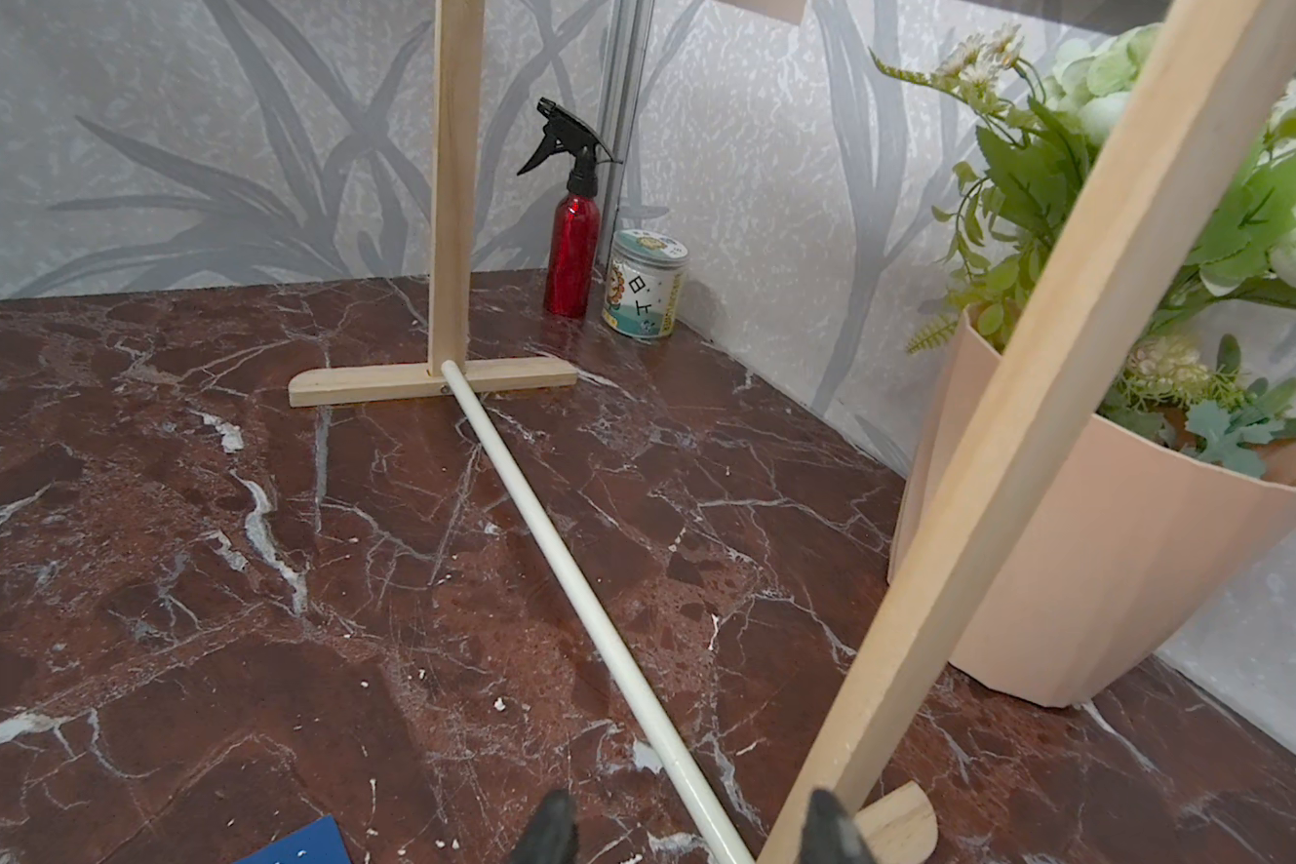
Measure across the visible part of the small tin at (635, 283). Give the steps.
True size: about 7.7 cm
Edge pixels: (607, 278), (680, 292)
Size in the image = sqrt((680 - 607)^2 + (292 - 278)^2) = 74 px
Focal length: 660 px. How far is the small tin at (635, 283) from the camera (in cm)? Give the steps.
Distance = focal length * true size / size in the image = 660 * 7.7 / 74 = 68.7 cm
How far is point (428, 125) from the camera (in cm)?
69.6
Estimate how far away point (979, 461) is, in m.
0.145
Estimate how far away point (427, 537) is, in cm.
40.3
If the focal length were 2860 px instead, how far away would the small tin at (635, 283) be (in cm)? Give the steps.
Distance = focal length * true size / size in the image = 2860 * 7.7 / 74 = 297.6 cm
